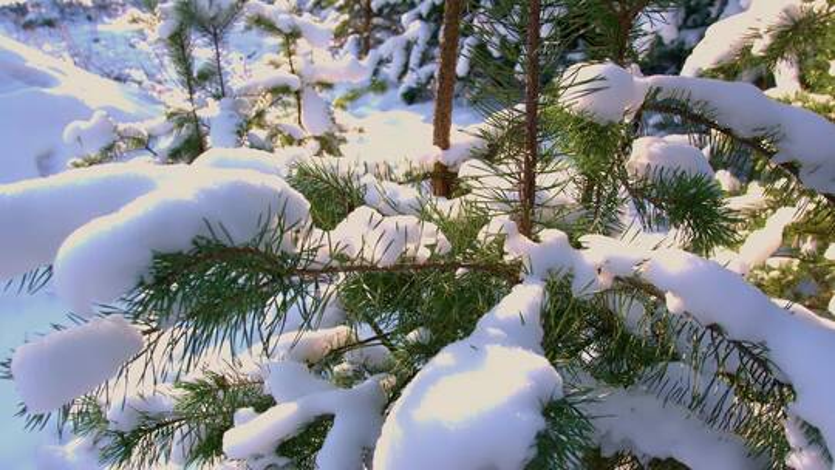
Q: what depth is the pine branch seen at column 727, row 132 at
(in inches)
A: From the viewpoint of this photo, the pine branch seen at column 727, row 132 is 60.0in away.
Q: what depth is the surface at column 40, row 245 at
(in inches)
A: From the viewpoint of this photo, the surface at column 40, row 245 is 42.4in away.
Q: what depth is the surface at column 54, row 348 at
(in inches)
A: From the viewpoint of this photo, the surface at column 54, row 348 is 44.2in away.
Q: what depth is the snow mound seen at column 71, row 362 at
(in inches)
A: From the viewpoint of this photo, the snow mound seen at column 71, row 362 is 44.0in away.
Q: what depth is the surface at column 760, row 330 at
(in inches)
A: From the viewpoint of this photo, the surface at column 760, row 330 is 49.2in away.
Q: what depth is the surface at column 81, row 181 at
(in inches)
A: From the viewpoint of this photo, the surface at column 81, row 181 is 44.5in away.
